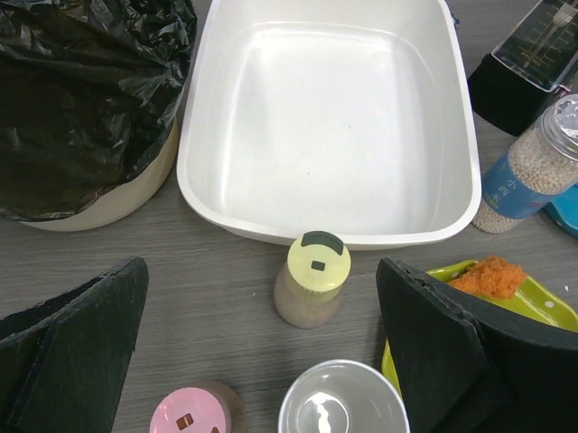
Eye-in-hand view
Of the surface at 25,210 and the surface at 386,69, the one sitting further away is the surface at 386,69.
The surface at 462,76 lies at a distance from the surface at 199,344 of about 37.4 cm.
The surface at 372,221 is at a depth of 41.8 cm.
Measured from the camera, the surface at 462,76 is 40.7 cm away.
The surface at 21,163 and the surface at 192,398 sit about 18.1 cm from each other.
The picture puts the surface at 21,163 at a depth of 23.4 cm.
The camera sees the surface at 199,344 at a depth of 35.5 cm.
